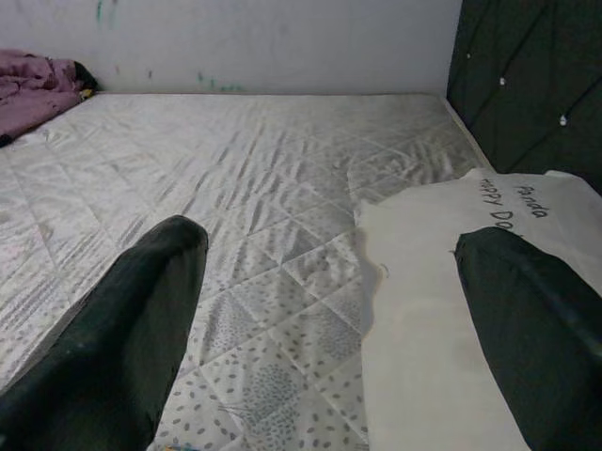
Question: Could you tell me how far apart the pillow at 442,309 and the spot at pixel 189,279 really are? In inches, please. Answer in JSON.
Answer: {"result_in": 12.7}

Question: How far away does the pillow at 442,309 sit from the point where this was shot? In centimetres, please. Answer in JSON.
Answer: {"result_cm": 36.1}

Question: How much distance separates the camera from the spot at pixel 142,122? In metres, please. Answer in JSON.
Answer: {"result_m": 1.177}

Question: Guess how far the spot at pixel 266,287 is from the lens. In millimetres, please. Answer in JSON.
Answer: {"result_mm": 594}

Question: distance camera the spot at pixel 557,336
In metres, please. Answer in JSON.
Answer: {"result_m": 0.066}

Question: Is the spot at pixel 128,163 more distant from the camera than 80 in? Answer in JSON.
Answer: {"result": false}

